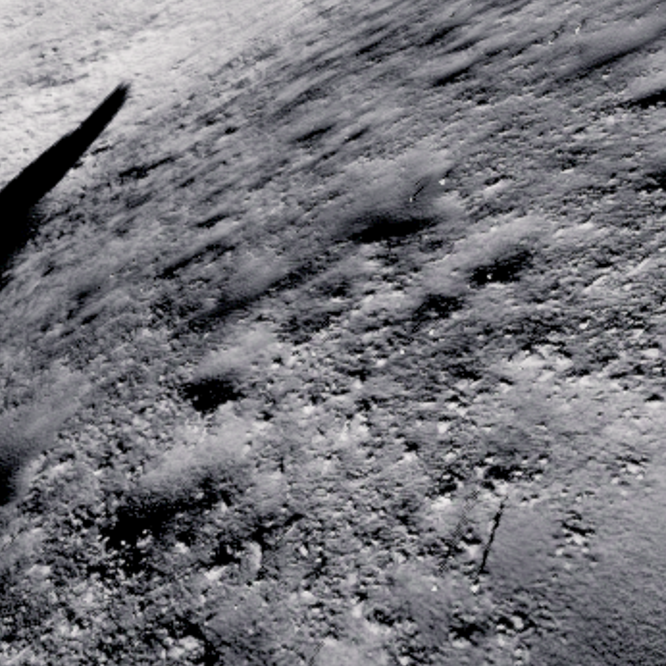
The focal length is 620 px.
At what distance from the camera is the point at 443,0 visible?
32.6 feet

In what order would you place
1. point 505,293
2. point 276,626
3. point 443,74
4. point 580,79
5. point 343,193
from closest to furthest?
point 276,626, point 505,293, point 580,79, point 343,193, point 443,74

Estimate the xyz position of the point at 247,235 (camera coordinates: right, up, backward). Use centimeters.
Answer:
(-100, 118, -713)

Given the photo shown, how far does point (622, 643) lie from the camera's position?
2.27 metres

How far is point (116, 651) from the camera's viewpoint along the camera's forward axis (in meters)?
3.53

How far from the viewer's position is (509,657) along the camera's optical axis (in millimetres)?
2442

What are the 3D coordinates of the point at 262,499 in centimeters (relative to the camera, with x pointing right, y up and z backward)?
(-40, -91, -373)

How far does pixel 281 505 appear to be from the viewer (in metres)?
3.62

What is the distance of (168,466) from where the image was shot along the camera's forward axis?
4.46 meters

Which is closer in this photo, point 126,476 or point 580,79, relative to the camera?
point 126,476

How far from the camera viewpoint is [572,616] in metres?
2.42

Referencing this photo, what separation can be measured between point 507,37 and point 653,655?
684 cm

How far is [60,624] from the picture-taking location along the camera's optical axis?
3920 millimetres

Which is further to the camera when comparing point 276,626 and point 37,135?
point 37,135

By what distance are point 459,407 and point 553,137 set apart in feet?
8.55

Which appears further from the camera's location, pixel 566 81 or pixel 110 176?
pixel 110 176

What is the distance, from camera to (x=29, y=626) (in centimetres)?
406

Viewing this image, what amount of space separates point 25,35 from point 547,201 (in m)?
49.7

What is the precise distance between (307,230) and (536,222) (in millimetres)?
2677

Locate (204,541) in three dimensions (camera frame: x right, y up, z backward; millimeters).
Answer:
(-724, -1144, -3758)

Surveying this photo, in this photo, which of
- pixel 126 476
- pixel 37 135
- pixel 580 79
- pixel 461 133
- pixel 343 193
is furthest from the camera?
pixel 37 135

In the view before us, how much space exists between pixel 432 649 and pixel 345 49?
37.7ft

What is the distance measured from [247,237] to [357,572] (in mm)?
4725
